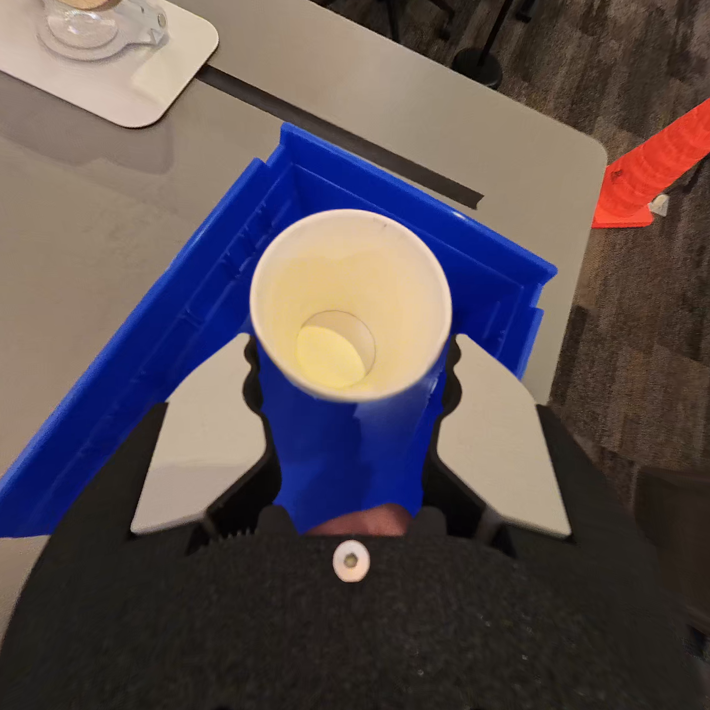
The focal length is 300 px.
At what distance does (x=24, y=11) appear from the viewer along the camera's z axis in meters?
0.306

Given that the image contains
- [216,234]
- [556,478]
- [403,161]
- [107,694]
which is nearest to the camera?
[107,694]

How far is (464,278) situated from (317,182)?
139mm

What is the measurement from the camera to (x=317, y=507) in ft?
0.797

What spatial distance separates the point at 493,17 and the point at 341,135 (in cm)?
196.8

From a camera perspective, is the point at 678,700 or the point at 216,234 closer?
the point at 678,700

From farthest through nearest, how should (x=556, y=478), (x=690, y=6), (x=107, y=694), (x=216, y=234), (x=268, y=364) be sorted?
(x=690, y=6) > (x=268, y=364) > (x=216, y=234) > (x=556, y=478) > (x=107, y=694)

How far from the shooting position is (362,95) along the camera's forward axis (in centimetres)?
34.7

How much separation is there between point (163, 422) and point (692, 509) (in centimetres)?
143.1

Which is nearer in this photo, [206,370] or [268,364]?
[206,370]

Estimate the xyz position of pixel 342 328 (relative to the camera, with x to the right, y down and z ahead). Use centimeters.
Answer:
(-0.8, -1.6, 18.3)

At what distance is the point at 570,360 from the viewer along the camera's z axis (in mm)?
1134

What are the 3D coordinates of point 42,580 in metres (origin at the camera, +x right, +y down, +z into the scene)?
(-0.052, 0.038, 0.050)

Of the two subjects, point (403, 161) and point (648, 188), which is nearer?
point (403, 161)

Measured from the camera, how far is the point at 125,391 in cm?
17.7

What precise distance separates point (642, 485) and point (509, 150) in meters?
1.290

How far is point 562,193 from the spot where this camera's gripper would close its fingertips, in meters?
0.371

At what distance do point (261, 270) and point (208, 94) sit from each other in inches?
13.18

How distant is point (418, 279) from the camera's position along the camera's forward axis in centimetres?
14.2

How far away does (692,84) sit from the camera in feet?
5.131

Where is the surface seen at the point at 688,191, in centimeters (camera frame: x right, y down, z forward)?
(156.7, -76.9, 140.0)

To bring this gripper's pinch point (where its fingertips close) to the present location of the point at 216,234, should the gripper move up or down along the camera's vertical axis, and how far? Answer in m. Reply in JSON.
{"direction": "up", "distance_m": 0.066}

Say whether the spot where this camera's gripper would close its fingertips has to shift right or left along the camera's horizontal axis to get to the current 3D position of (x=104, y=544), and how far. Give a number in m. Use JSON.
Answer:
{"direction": "left", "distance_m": 0.045}

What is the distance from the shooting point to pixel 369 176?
0.206 meters

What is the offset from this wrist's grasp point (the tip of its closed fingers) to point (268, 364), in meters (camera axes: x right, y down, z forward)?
(-0.076, 0.018, 0.119)

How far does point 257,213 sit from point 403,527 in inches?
8.71

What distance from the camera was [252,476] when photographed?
0.067m
